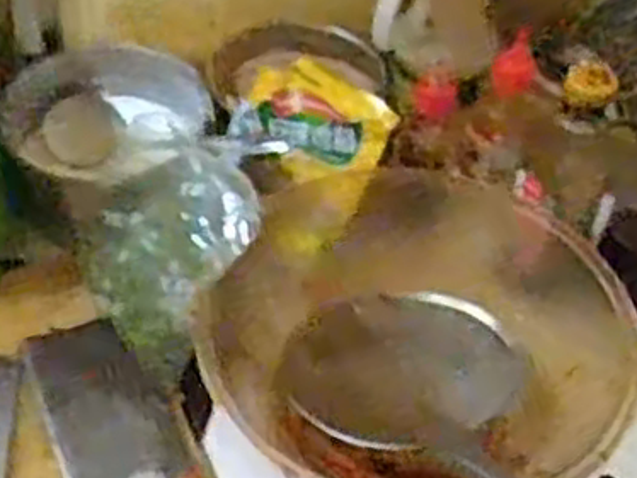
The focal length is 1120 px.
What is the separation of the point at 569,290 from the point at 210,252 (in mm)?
267

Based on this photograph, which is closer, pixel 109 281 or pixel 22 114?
pixel 109 281

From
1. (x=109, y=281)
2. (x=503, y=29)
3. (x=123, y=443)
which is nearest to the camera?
(x=123, y=443)

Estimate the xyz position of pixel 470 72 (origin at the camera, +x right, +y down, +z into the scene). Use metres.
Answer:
(0.124, -0.138, 0.957)

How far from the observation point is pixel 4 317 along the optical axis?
841 millimetres

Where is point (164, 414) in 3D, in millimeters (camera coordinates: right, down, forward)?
(-110, 126, 793)

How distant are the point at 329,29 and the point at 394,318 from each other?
28.7cm

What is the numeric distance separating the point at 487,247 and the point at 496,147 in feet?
0.39

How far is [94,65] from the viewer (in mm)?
985

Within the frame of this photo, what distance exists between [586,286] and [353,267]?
0.564 ft

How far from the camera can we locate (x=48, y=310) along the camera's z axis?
2.764ft

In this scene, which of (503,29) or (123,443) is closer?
(123,443)

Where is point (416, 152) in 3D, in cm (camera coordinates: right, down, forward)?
(8.2, -7.4, 98.4)

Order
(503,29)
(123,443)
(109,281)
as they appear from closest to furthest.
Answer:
1. (123,443)
2. (109,281)
3. (503,29)

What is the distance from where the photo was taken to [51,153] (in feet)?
3.24

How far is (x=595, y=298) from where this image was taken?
83.5 cm

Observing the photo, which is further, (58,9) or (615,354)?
(58,9)

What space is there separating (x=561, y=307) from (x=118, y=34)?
45.0 cm

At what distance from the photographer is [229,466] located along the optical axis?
820 mm

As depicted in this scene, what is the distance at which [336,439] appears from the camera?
82.6 cm

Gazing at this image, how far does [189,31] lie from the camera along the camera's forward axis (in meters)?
1.02

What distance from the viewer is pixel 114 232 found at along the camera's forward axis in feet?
2.76

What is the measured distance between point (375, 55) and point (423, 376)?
298 mm
